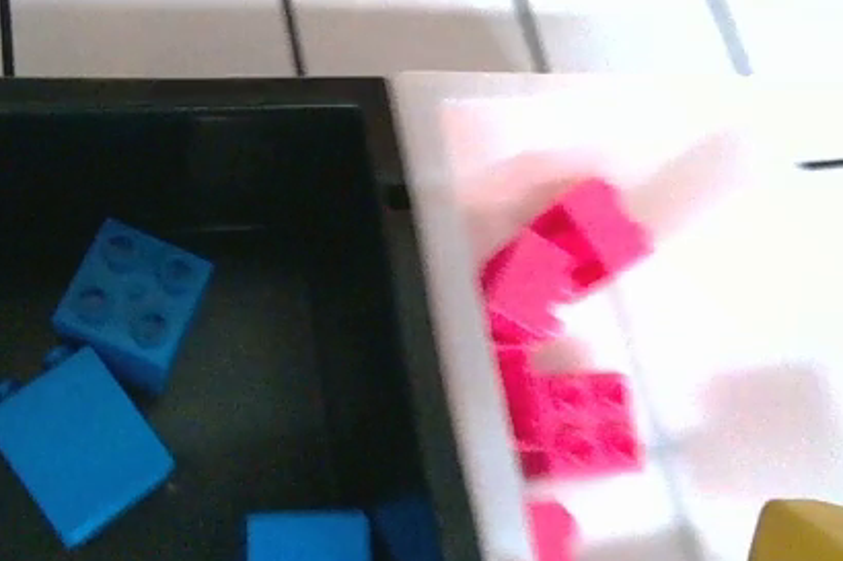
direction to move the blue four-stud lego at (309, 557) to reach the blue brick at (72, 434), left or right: left
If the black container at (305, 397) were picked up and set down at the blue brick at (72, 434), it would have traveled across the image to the left.
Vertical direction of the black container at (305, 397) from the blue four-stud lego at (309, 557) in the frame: up
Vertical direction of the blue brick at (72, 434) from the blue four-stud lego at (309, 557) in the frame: up
